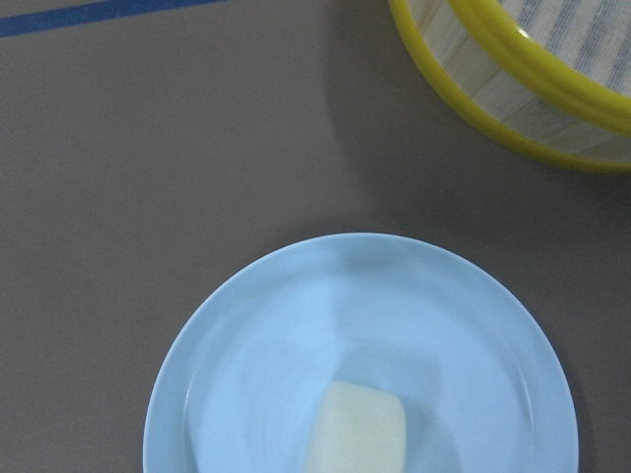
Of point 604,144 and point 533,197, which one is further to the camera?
point 533,197

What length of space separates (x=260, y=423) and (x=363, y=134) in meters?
0.14

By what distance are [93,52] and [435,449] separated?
25.0cm

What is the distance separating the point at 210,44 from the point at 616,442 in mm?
274

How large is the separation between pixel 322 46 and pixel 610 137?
0.438ft

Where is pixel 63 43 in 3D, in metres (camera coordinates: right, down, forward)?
(-0.123, -0.095, 0.223)

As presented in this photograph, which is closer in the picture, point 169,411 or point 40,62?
point 169,411

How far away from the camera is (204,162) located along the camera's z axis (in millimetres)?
221

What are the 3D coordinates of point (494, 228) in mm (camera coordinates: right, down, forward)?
(87, -5, 221)

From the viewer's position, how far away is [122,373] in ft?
0.71

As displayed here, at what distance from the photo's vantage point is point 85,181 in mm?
220

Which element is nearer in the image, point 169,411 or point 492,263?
point 169,411

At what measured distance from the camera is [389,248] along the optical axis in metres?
0.20

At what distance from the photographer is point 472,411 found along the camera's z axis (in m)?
0.21

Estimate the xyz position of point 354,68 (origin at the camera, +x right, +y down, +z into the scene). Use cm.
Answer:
(1.9, -8.4, 22.5)

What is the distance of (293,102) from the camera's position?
223mm

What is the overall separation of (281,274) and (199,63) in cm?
11.1

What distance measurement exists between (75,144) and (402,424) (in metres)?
0.20

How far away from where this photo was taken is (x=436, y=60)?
208 millimetres

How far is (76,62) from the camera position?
0.731ft

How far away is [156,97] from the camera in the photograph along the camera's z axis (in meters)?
0.22
